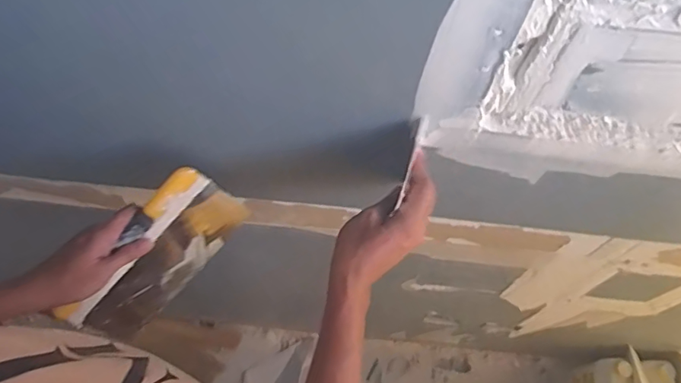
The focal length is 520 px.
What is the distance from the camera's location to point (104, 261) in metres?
0.607

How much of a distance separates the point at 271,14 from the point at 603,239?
0.600m

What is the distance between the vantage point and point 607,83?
502 millimetres

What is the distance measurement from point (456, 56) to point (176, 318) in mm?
1244

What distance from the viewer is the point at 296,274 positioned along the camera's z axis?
1468mm

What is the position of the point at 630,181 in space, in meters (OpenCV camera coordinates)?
(0.361, -0.013, 0.647)

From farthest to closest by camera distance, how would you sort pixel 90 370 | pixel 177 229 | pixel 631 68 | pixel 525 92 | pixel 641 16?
pixel 177 229, pixel 525 92, pixel 631 68, pixel 641 16, pixel 90 370

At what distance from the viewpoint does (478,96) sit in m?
0.538

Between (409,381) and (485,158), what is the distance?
107.4 centimetres

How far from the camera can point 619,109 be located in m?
0.536

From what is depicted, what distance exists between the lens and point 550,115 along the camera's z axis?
0.560 m

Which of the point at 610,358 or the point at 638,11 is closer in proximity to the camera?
the point at 638,11

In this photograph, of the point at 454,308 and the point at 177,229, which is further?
the point at 454,308

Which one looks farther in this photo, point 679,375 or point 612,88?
point 679,375

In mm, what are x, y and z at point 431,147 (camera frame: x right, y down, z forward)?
(111, -54, 634)

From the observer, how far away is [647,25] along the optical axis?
1.421 feet

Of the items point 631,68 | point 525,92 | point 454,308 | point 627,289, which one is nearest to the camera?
point 631,68

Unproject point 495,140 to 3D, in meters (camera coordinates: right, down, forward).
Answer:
(0.181, -0.059, 0.607)

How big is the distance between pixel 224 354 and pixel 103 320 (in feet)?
3.012

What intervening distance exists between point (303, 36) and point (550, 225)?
45.5 cm

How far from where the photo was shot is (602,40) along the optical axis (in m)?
0.453

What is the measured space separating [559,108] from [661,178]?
202 millimetres

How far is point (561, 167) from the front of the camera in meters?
0.642
